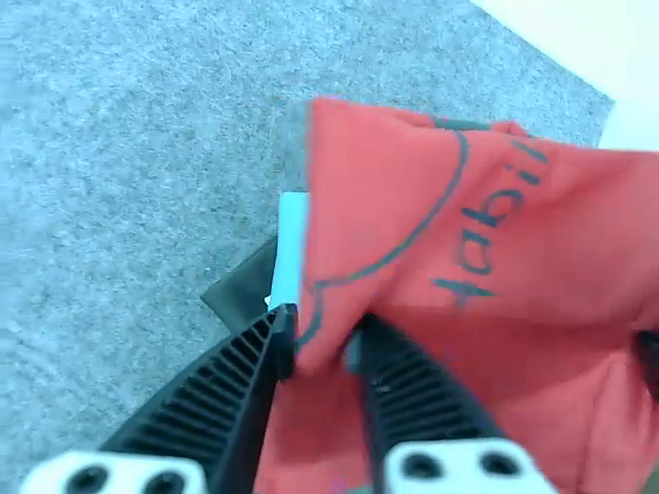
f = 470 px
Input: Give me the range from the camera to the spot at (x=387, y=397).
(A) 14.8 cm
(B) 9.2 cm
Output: B
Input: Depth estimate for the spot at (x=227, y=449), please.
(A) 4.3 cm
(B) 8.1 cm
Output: B
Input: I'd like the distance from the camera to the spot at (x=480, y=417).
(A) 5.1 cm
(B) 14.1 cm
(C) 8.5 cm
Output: C
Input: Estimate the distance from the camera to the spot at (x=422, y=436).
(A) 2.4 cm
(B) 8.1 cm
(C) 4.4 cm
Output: B
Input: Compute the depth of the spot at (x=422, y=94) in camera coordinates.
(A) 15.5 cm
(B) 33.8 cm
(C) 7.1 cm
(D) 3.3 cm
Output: B
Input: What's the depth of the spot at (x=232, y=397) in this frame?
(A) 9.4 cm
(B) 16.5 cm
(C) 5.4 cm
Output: A
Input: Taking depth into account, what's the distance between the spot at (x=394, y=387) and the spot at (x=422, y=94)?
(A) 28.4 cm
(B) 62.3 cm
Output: A
